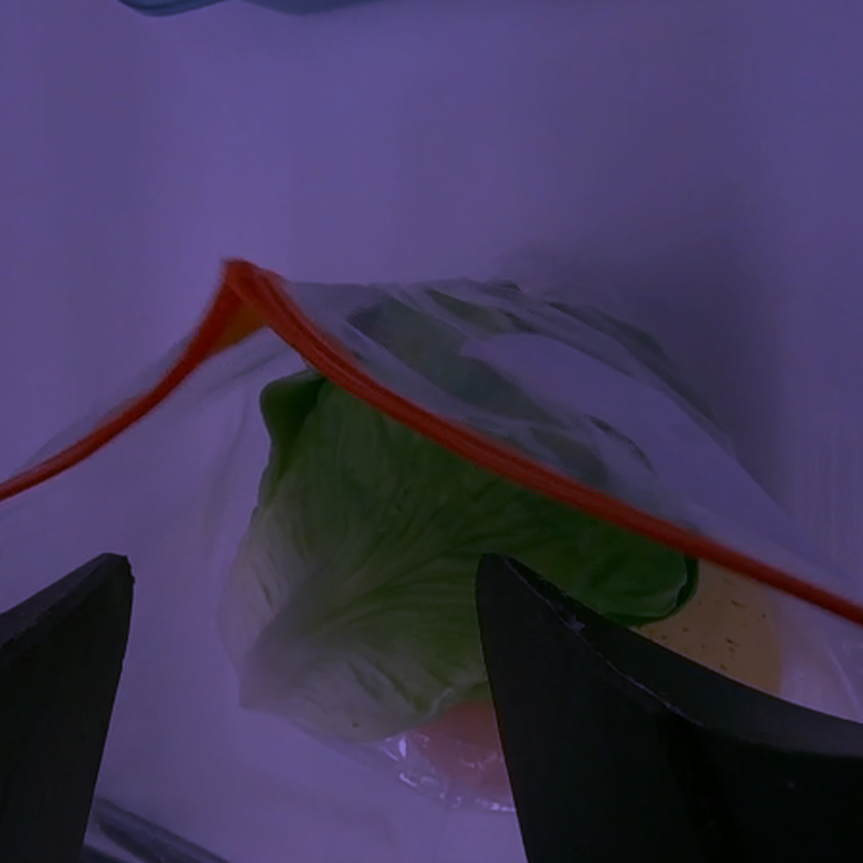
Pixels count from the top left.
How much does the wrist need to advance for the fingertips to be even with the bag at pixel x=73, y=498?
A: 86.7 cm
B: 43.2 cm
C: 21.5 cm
C

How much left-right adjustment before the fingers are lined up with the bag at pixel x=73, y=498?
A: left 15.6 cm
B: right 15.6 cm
A

